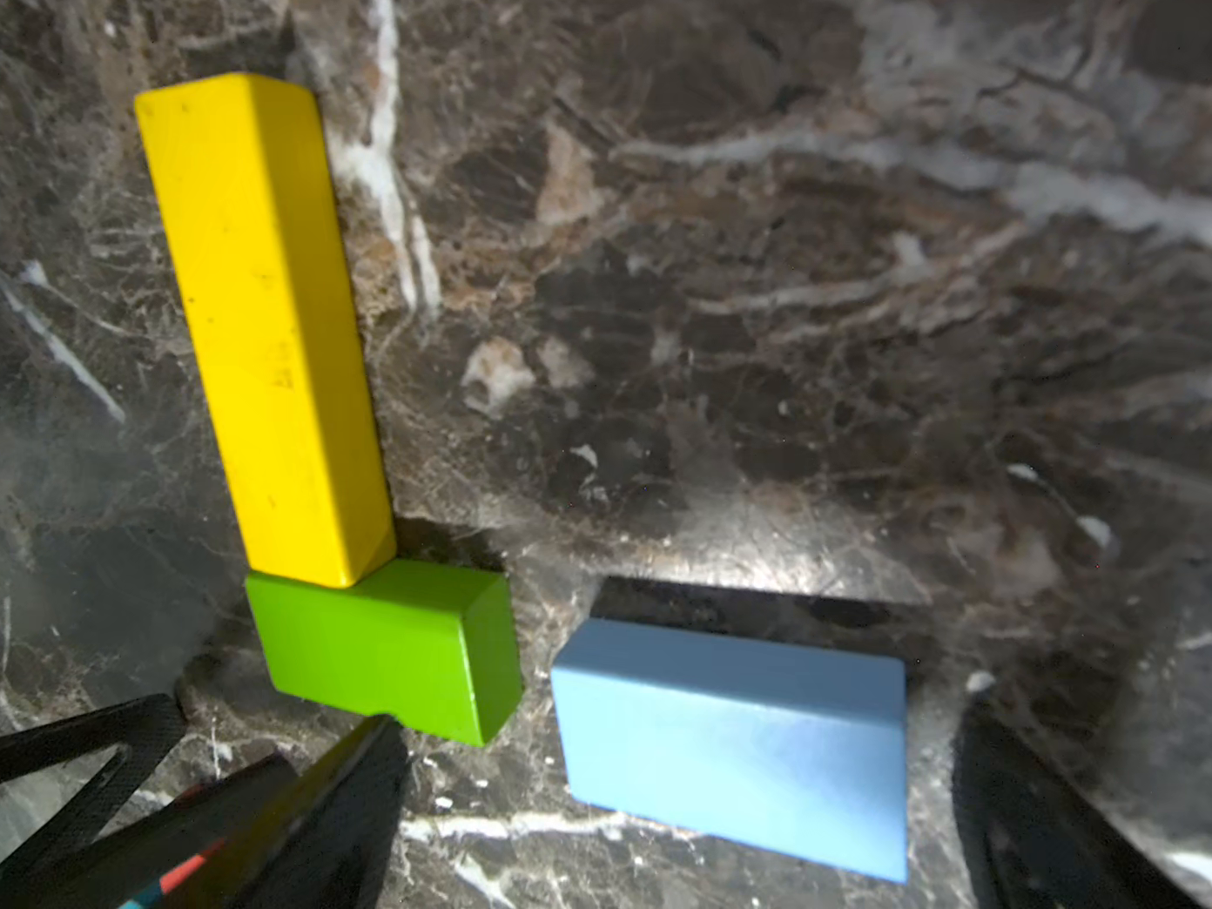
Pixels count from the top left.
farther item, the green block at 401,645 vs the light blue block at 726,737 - The green block
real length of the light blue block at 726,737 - 58 mm
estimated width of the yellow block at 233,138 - 32 mm
